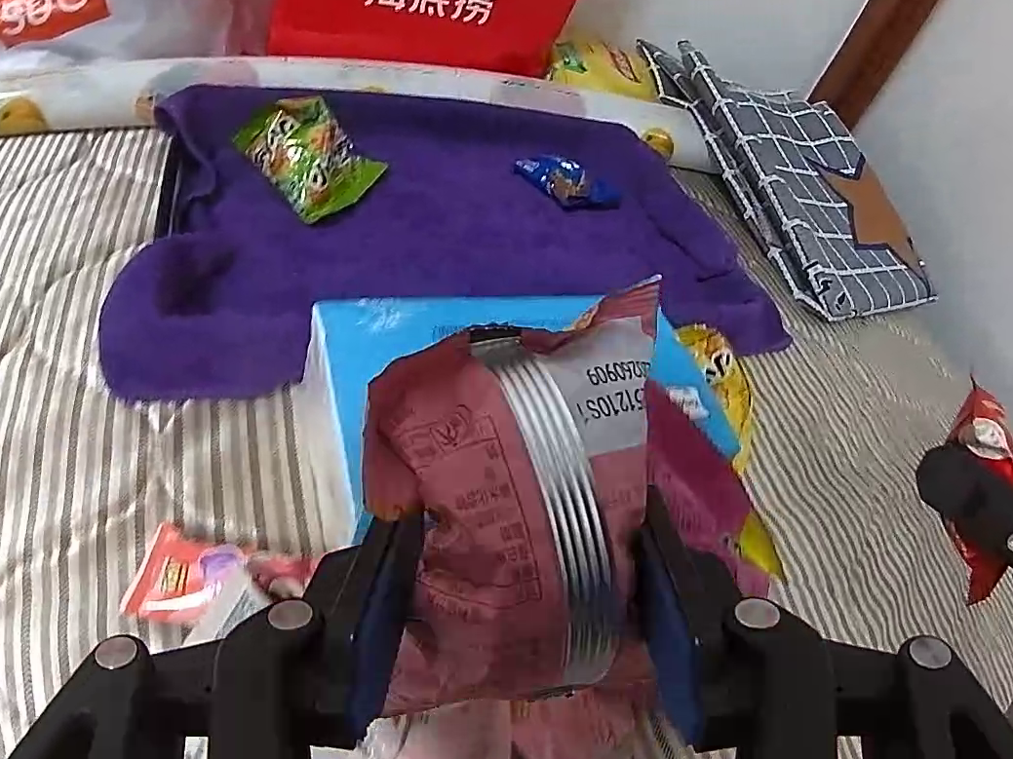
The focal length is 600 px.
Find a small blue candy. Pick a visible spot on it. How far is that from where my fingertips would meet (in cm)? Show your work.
Where the fingertips would meet: at (519, 505), depth: about 13.1 cm
Small blue candy: at (565, 178), depth: about 40.0 cm
Ahead = object depth - fingertip depth = 40.0 - 13.1 = 26.9 cm
Right of the fingertips: about 3.2 cm
Down from the fingertips: about -15.2 cm
Distance = sqrt(ahead^2 + right^2 + down^2) = sqrt(26.9^2 + 3.2^2 + (-15.2)^2) = 31.1 cm
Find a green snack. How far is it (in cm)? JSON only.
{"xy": [308, 159], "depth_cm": 29.7}
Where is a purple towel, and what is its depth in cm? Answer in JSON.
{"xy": [434, 217], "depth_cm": 34.3}
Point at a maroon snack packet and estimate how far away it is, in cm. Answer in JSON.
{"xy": [502, 509], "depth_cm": 9.0}
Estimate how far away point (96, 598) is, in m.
0.156
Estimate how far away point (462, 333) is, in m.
0.104
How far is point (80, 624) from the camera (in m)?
0.147
